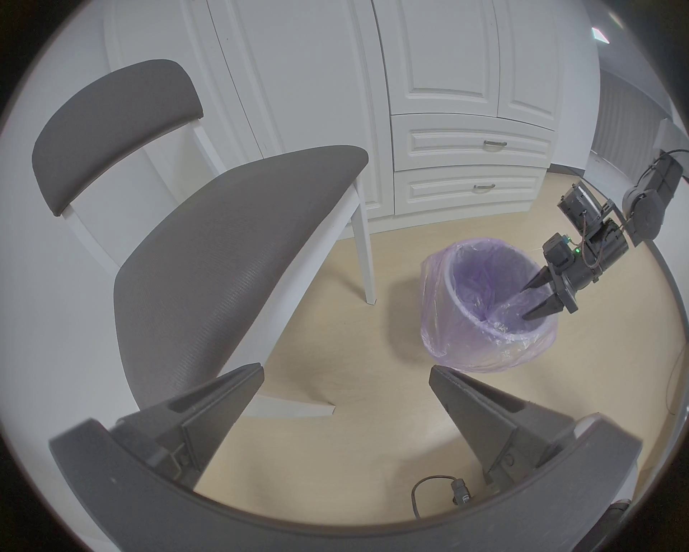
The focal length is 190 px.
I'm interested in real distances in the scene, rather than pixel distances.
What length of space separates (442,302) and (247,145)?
2.158ft

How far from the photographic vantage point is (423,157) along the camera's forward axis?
1.725 ft

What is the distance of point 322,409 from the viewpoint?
332 millimetres

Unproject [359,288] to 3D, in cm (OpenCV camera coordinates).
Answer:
(5.2, 3.8, 62.2)

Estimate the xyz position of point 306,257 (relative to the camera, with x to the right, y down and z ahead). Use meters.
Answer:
(-0.041, -0.022, 0.200)

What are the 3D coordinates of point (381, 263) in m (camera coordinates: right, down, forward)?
(0.137, -0.050, 0.674)

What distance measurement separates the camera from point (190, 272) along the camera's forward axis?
12.6cm

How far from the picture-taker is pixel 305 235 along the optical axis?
5.87 inches

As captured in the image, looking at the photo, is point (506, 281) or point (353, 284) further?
point (353, 284)

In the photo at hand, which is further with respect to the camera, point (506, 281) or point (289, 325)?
point (289, 325)

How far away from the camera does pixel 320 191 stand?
170 mm

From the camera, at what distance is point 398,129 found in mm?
458

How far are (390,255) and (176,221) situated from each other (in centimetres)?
64.0

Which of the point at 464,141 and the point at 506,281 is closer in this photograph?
the point at 506,281

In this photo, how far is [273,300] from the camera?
0.536 feet

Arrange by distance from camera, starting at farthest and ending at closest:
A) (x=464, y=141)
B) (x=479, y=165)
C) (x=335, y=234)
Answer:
(x=479, y=165) > (x=464, y=141) > (x=335, y=234)

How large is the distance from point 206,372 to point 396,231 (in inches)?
31.09

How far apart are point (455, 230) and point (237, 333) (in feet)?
2.790

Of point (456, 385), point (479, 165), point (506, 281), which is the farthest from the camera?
point (479, 165)

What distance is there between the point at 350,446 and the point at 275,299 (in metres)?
0.425

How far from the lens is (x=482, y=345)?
0.246 m

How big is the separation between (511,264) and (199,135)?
30.49 inches

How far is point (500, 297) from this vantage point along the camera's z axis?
1.153 feet
